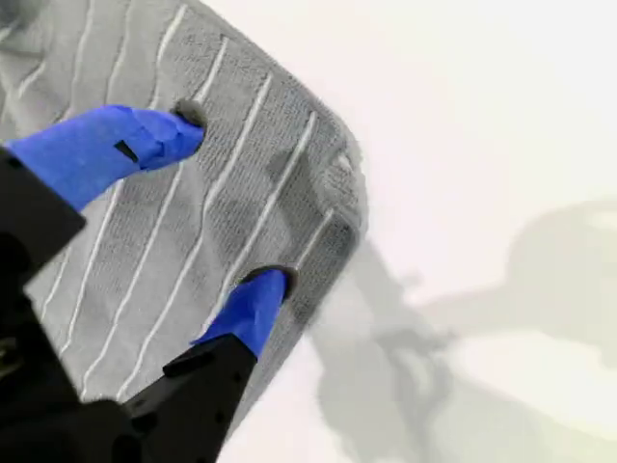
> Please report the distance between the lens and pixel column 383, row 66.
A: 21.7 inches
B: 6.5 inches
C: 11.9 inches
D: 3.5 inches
B: 6.5 inches
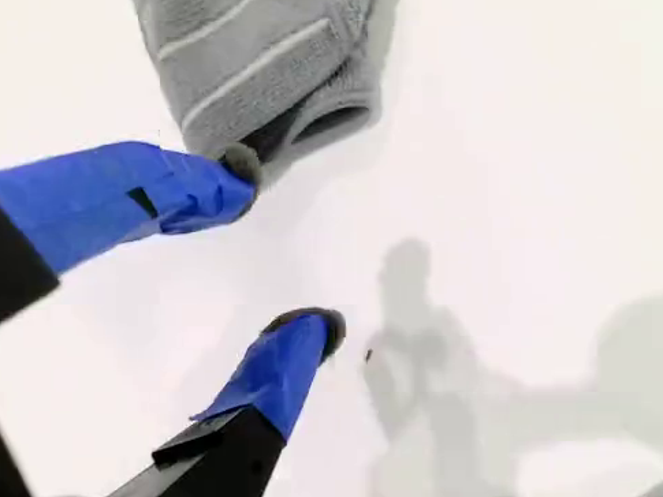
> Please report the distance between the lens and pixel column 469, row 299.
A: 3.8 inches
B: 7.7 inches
B: 7.7 inches
